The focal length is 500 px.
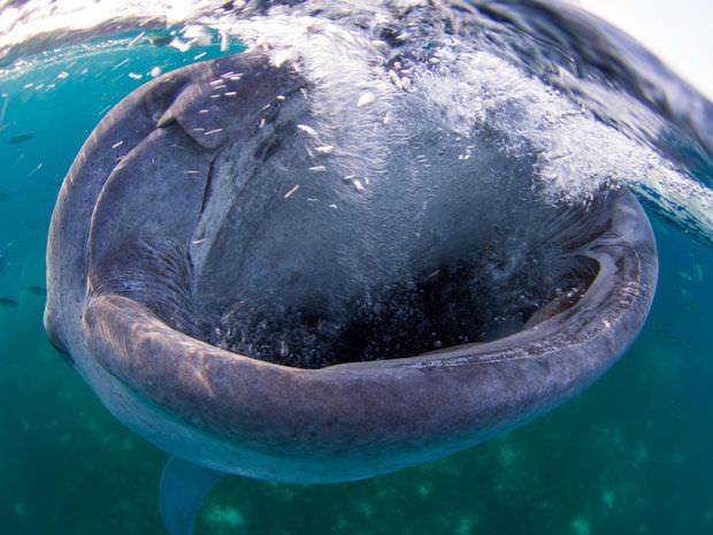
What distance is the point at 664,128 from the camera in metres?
4.06

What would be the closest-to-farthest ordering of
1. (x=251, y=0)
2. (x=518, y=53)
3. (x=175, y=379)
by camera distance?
(x=175, y=379)
(x=518, y=53)
(x=251, y=0)

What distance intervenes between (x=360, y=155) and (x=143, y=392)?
1.20m

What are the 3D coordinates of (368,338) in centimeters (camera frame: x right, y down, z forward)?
(5, 30, 209)

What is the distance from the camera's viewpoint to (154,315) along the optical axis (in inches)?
47.9

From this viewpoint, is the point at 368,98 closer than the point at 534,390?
No

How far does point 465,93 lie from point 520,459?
6634mm

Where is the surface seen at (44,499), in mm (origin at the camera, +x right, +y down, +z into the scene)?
(-4742, 3528, 7523)

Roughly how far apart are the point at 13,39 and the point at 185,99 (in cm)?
1100

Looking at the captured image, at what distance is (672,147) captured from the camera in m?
4.55

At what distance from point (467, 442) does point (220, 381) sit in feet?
1.98

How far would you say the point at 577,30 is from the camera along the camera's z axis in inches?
127

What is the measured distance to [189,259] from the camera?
1.56 metres

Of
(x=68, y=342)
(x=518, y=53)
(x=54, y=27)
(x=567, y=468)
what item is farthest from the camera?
(x=54, y=27)

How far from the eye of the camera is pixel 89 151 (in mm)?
1709

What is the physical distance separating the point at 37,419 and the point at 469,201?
9443mm

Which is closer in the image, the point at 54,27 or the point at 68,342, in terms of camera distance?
the point at 68,342

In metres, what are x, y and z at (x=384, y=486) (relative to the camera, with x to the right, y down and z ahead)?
(0.39, 3.02, 6.86)

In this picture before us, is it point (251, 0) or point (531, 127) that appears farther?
point (251, 0)

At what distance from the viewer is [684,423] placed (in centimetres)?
980

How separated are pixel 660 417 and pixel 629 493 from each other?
2.18 metres

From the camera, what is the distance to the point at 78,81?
1705 centimetres

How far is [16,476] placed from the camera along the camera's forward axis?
26.3 feet
